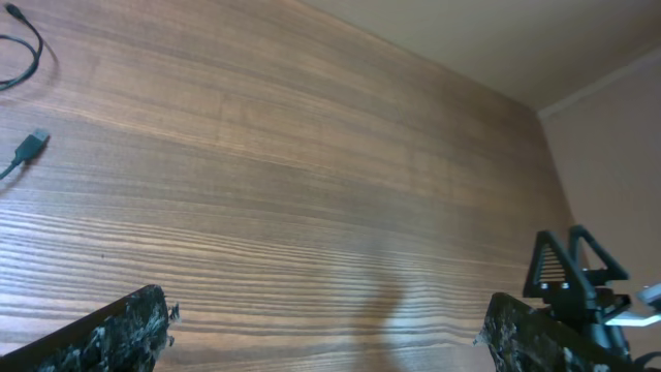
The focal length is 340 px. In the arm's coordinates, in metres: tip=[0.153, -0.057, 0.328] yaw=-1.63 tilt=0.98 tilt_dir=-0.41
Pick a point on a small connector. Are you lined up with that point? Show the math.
Small connector: pixel (33, 145)
Going straight down, the gripper lands at: (185, 332)
Error right in the picture ≈ -0.191 m
Error up in the picture ≈ 0.183 m
Picture right, in the arm's axes = (cos(yaw), sin(yaw)) = (cos(-1.63), sin(-1.63)) = (-0.059, -0.998)
Picture up, in the arm's axes = (-sin(yaw), cos(yaw)) = (0.998, -0.059)
Move = error right * picture right + error up * picture up = -0.191 * (-0.059, -0.998) + 0.183 * (0.998, -0.059) = (0.194, 0.180) m
New position = tip + move = (0.153, -0.057) + (0.194, 0.180) = (0.347, 0.123) m
Distance to move = sqrt(0.194^2 + 0.180^2) = 0.265 m
Lined up (within 0.02 m)? 0.265 >= 0.02, so no
